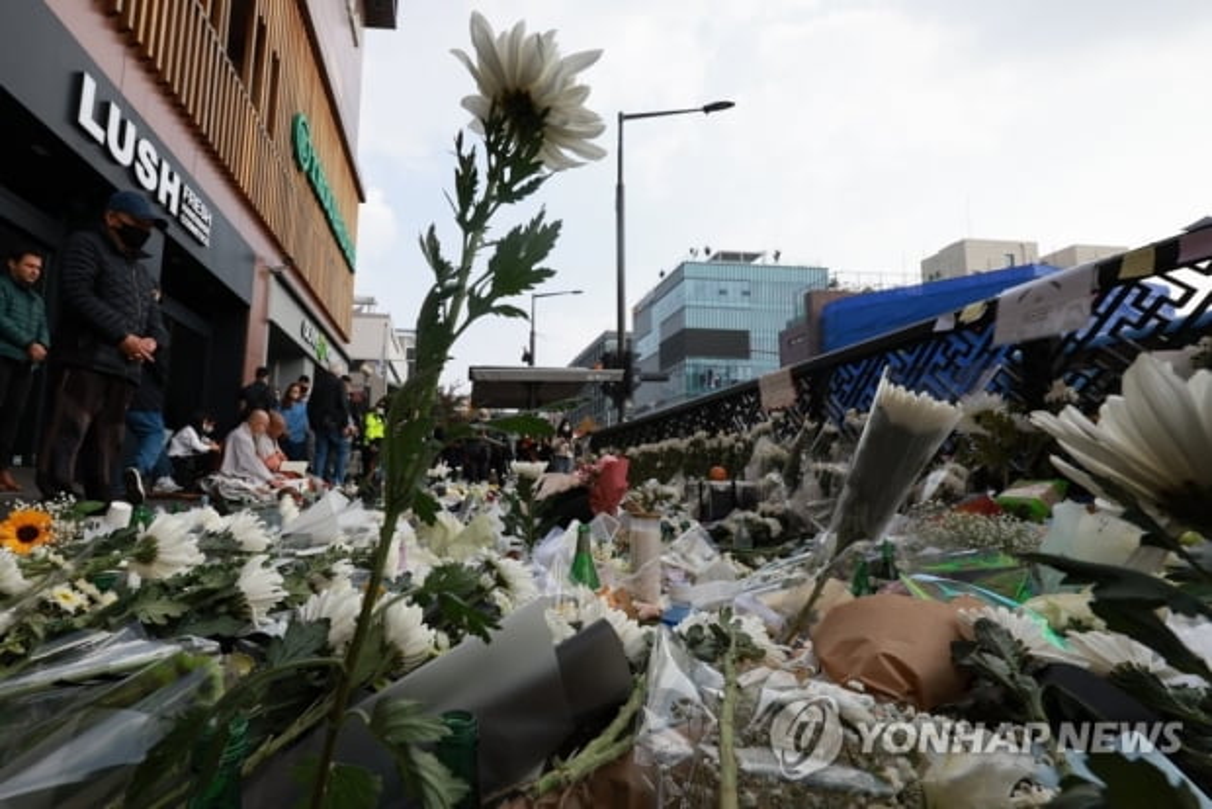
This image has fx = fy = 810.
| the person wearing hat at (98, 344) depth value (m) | 3.92 |
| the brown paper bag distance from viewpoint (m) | 1.17 |
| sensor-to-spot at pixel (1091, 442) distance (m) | 0.77 |
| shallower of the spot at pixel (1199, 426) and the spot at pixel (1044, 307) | spot at pixel (1199, 426) |
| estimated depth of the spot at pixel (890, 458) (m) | 1.54 |
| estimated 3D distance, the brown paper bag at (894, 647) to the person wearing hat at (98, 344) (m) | 4.03 |
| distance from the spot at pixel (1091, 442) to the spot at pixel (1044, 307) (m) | 2.20 |
